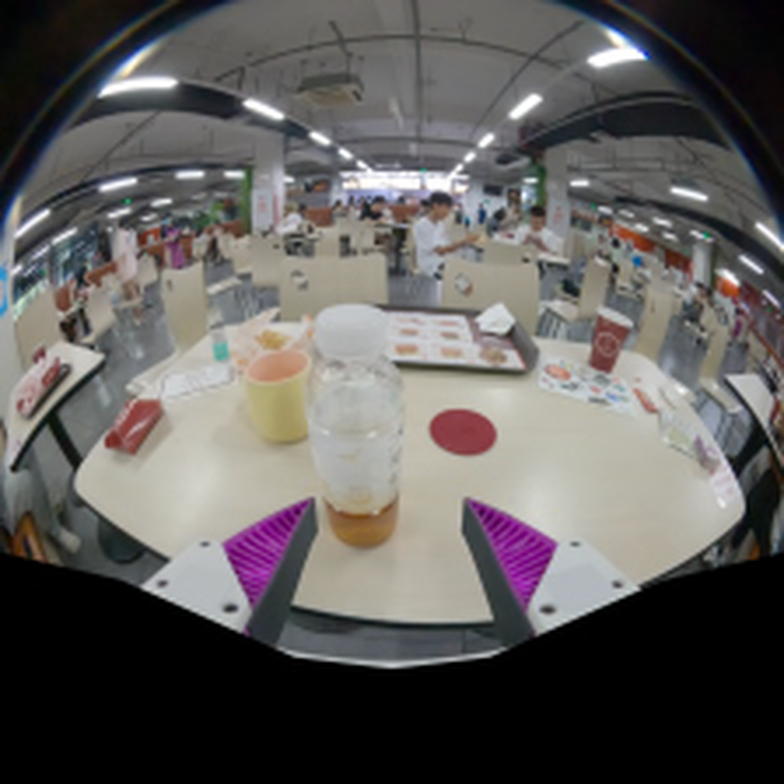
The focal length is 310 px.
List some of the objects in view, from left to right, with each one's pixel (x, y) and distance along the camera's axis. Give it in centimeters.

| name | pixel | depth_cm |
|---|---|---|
| beige chair | [183, 302] | 111.2 |
| clear plastic bottle | [218, 330] | 52.5 |
| yellow cup | [260, 418] | 34.9 |
| beige chair | [267, 253] | 202.3 |
| beige chair | [306, 285] | 90.8 |
| beige chair | [330, 239] | 317.4 |
| clear plastic bottle | [355, 397] | 16.9 |
| dark red round coaster | [460, 432] | 39.4 |
| beige chair | [467, 285] | 88.0 |
| beige chair | [502, 253] | 170.7 |
| sticker sheet | [558, 376] | 52.4 |
| beige chair | [596, 278] | 165.8 |
| red paper cup | [610, 327] | 49.4 |
| beige chair | [624, 288] | 379.8 |

